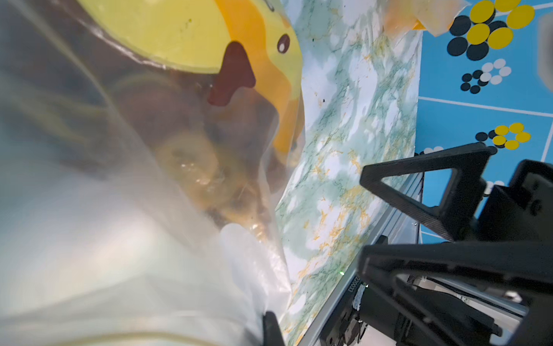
Measured from the camera, the spot at pixel [520, 8] is 15.9 in away.
The z-distance from the camera to the spot at pixel [434, 246] is 4.2 in.
The spot at pixel [365, 42] is at a depth of 11.3 in.
The distance from the camera to the spot at pixel [435, 58] is 19.3 in.
Depth comparison of the spot at pixel [16, 219] and the spot at pixel [492, 24]: the farther is the spot at pixel [492, 24].
